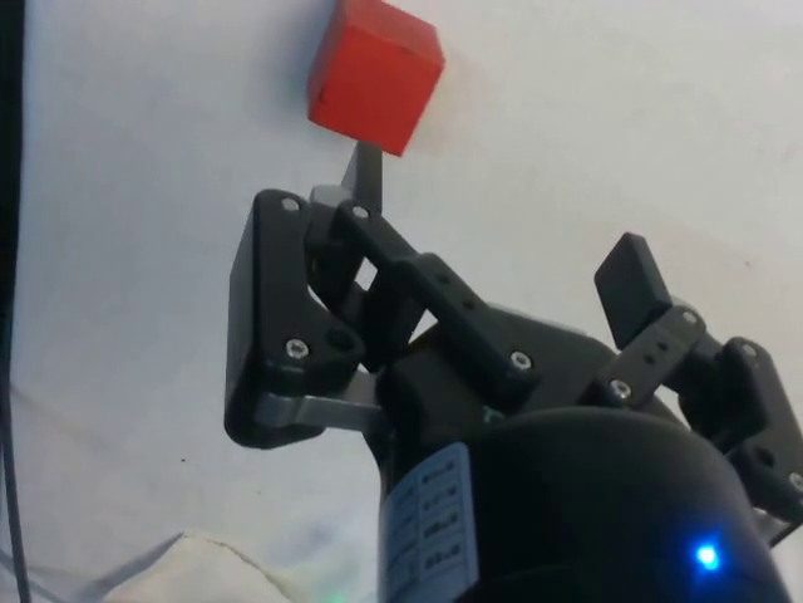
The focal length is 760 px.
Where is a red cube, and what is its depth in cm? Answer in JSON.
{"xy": [374, 76], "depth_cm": 34.2}
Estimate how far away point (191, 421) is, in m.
0.539
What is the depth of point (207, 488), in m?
0.585
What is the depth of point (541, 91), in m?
0.405
